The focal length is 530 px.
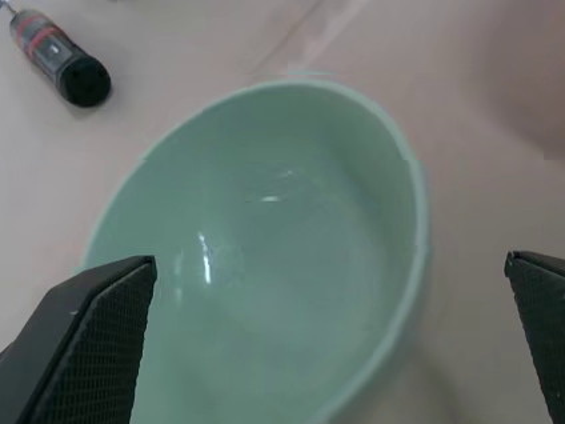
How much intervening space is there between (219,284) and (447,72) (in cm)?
13.2

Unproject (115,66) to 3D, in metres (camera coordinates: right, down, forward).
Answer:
(-0.123, -0.108, 0.391)

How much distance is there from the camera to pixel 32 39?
1.373 feet

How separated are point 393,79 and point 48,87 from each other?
0.311 meters

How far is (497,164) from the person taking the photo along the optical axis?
192mm

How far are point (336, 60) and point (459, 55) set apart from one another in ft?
0.210

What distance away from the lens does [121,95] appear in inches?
14.42

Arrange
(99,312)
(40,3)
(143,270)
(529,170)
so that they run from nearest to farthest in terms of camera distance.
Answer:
(99,312)
(143,270)
(529,170)
(40,3)

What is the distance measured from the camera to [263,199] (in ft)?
0.736

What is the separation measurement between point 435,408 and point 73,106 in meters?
0.344

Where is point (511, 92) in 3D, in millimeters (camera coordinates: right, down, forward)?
(89, -47, 205)

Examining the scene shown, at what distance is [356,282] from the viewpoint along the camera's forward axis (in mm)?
191

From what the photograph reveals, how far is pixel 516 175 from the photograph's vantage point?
18.6cm

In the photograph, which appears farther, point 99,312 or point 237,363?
point 237,363

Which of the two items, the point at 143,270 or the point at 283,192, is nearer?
the point at 143,270

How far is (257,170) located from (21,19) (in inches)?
13.44

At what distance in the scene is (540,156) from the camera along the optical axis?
186mm

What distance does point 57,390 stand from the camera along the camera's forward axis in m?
0.061

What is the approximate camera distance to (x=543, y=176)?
181 millimetres

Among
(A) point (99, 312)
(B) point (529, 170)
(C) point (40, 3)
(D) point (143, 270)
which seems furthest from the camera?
(C) point (40, 3)

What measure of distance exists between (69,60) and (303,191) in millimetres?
236

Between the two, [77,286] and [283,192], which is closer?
[77,286]

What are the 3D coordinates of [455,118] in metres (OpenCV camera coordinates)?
(0.069, -0.038, 0.211)
